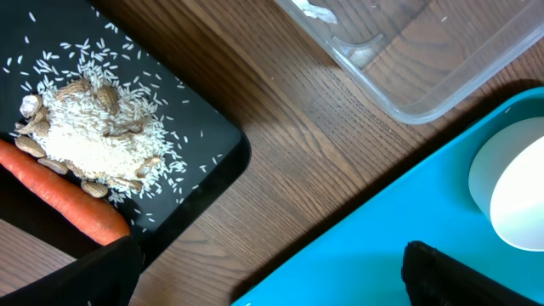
**Question:** In this wrist-cam shot, is the black tray at (204, 145) on the left or the right side of the fingers?
**Answer:** Left.

**Question:** Say how far the tool tip is from the carrot at (59, 200).
**Answer:** About 0.229 m.

**Question:** Suppose you drive the end effector forward by 0.06 m. Would you still come up short of the black tray at (204, 145)? Write 1 for yes and 0 for no.
**Answer:** 1

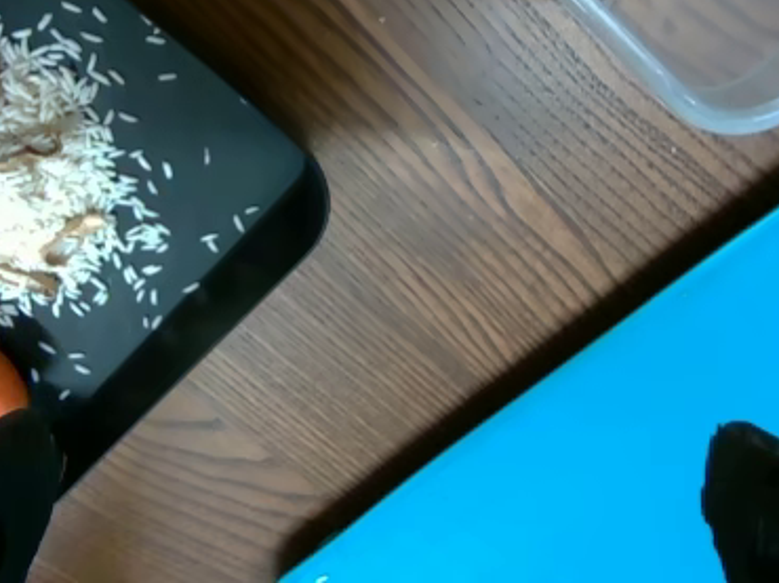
**Question:** In this wrist-cam shot, is the black tray at (192, 142) on the left or the right side of the fingers?
**Answer:** Left.

**Question:** Suppose you drive the end effector forward by 0.2 m. Would you still come up short of the black tray at (192, 142)? Write 1 for yes and 0 for no.
**Answer:** 0

